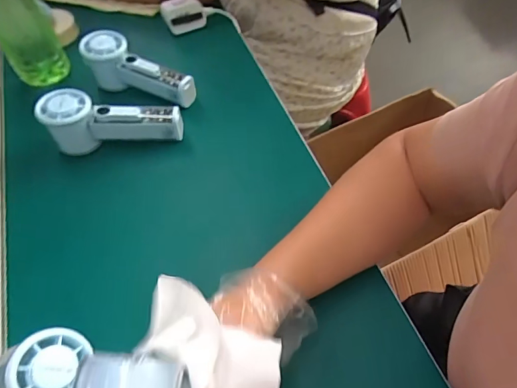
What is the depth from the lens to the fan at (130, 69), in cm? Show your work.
Edges: (80, 40), (191, 106)
Physical size across the line of sight: about 17.7 cm
Size in pixels = sqrt((191 - 80)^2 + (106 - 40)^2) = 129 px
Focal length: about 400 px
Distance from the camera = focal length * physical size / size in pixels = 400 * 17.7 / 129 = 54.9 cm
